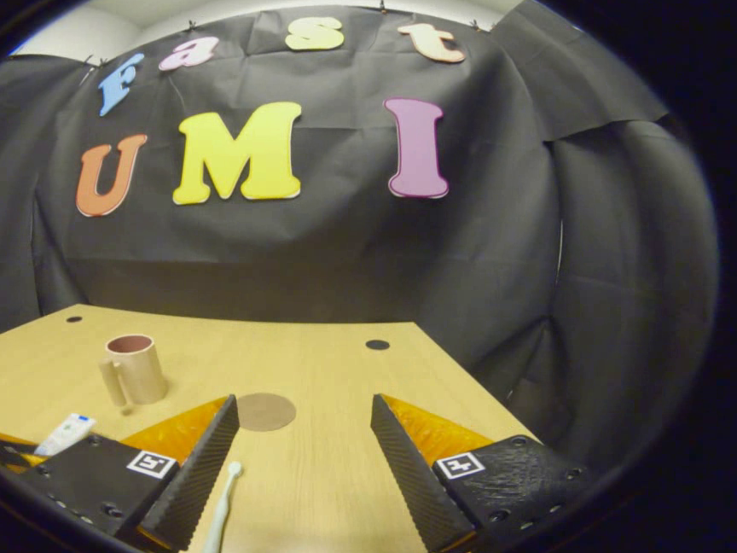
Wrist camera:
| camera range to the coaster near 265,411 | 11.6 inches |
| the spot at pixel 115,241 range from camera | 21.4 inches |
| camera range to the spot at pixel 478,164 | 24.5 inches |
